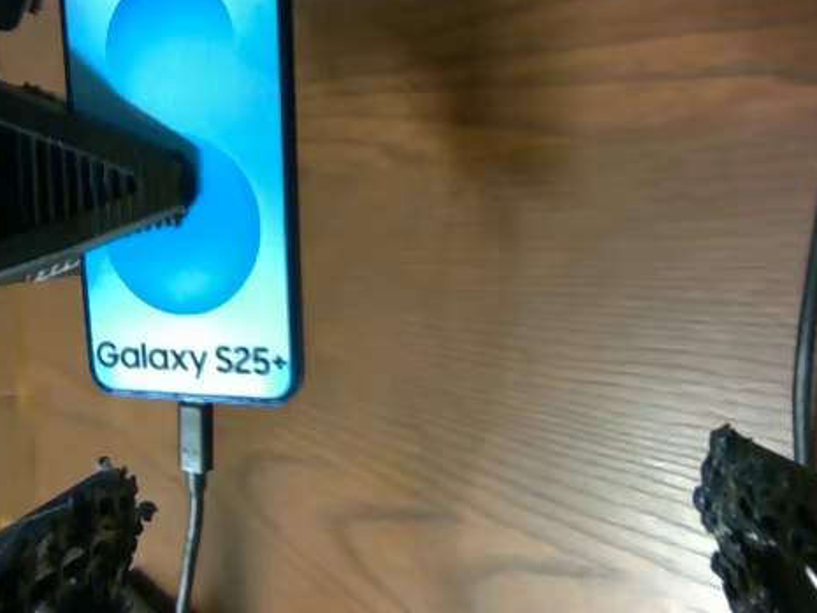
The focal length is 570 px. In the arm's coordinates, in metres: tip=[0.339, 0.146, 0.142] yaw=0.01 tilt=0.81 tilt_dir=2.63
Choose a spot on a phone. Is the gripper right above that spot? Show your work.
Phone: pixel (176, 43)
Going straight down, the gripper lands at: (682, 372)
Error right in the image ≈ -0.095 m
Error up in the image ≈ 0.102 m
Image right, in the arm's axes = (cos(yaw), sin(yaw)) = (cos(0.01), sin(0.01)) = (1.000, 0.010)
Image up, in the arm's axes = (-sin(yaw), cos(yaw)) = (-0.010, 1.000)
Move = error right × image right + error up × image up = -0.095 × (1.000, 0.010) + 0.102 × (-0.010, 1.000) = (-0.096, 0.101) m
New position = tip + move = (0.339, 0.146) + (-0.096, 0.101) = (0.243, 0.247) m
Length of the move = √((-0.096)² + 0.101²) = 0.139 m
Lined up (within 0.02 m)? 0.139 ≥ 0.02, so no
